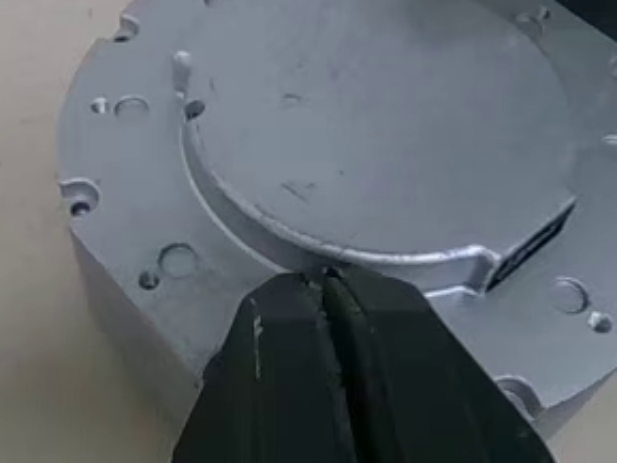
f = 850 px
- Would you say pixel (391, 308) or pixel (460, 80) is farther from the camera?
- pixel (460, 80)
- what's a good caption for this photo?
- A black gripper reaches over a grey metal-looking part with a raised round center.
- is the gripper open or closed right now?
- The gripper looks closed, with its two black fingers almost touching.
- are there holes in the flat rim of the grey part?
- yes, several
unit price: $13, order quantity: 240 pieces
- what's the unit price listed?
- The unit price is $13.
